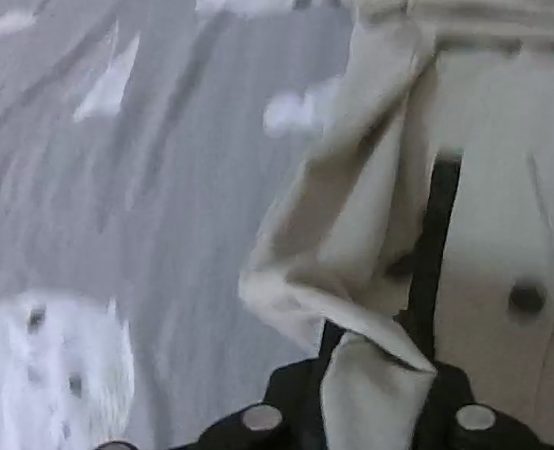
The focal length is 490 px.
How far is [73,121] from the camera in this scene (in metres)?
0.273

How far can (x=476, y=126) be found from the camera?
8.69 inches

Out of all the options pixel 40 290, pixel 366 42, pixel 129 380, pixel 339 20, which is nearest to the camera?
pixel 129 380

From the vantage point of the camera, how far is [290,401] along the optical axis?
95 mm

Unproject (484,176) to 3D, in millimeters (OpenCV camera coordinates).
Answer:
(93, -21, 205)

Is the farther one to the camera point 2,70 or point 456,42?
point 2,70

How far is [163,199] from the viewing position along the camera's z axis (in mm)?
235

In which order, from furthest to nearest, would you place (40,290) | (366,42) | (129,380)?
(366,42)
(40,290)
(129,380)

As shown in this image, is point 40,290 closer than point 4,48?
Yes

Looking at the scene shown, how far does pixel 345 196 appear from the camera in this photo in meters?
0.195

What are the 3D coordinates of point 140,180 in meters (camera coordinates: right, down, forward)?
(-0.070, -0.022, 0.243)

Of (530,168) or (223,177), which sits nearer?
(530,168)

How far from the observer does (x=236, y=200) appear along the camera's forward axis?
0.753 ft

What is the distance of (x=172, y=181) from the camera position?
24.0cm

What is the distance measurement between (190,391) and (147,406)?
1.9 centimetres

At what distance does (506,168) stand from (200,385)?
164mm

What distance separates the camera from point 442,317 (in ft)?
0.580

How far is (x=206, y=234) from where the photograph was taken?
0.726 ft

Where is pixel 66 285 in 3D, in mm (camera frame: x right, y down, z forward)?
(-101, 29, 215)

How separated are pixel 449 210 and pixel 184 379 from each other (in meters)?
0.131

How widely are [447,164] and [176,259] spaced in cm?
13.0

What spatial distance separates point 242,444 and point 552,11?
0.284 meters

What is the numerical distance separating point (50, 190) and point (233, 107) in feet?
0.367
